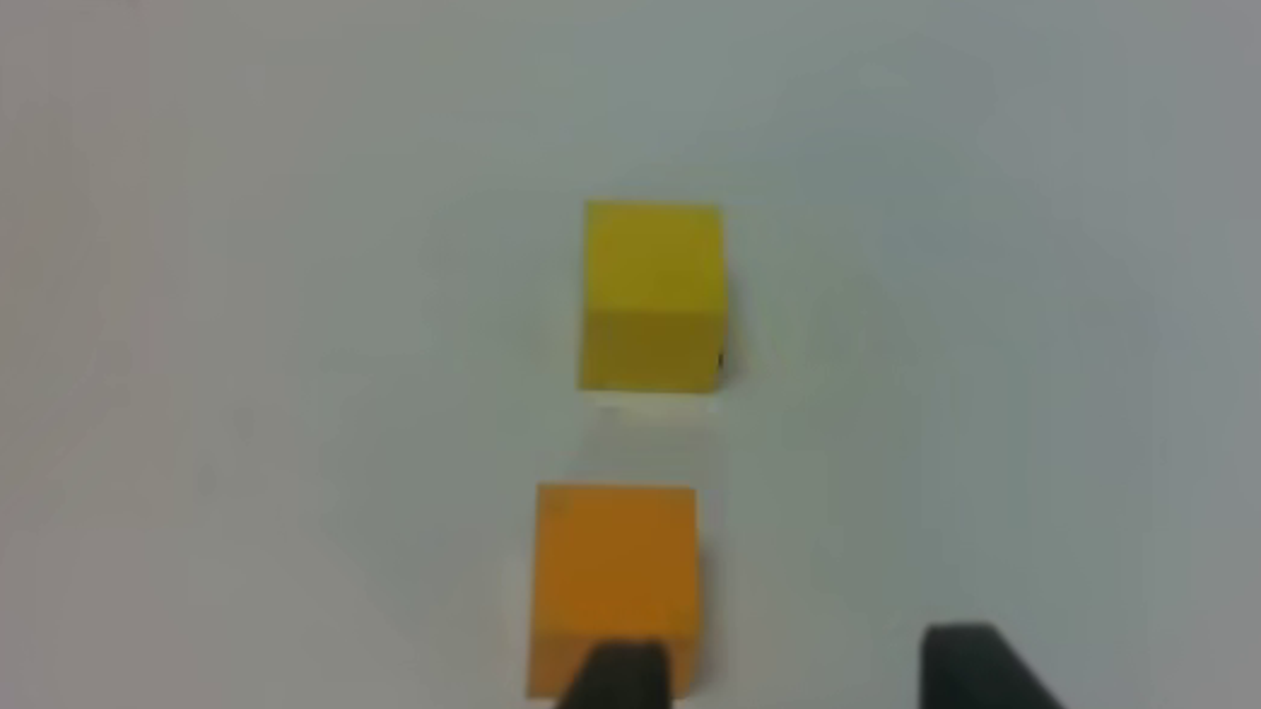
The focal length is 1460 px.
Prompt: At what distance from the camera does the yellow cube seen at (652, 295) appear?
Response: ~40.4 centimetres

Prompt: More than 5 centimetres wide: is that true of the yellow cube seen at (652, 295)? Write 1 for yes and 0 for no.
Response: 0

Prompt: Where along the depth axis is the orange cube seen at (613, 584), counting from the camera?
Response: ~35.2 centimetres

